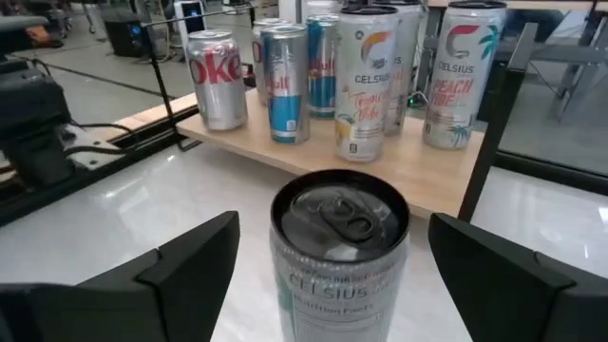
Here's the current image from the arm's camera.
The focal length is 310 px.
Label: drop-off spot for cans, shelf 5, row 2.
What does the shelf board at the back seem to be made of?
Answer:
Light-coloured wood
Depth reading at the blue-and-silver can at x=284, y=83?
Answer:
351 mm
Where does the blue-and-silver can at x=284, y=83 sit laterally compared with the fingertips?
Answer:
Left 38 mm
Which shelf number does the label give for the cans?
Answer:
The label says the cans go on shelf 5.
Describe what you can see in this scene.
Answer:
A drink can stands upright on a shiny white surface between two dark gripper fingers. Behind it, several more drink cans stand on a light wooden shelf with a black frame. The background looks like an indoor workspace with a grey floor and some equipment.
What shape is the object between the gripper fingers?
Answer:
It is a cylinder with a round top.
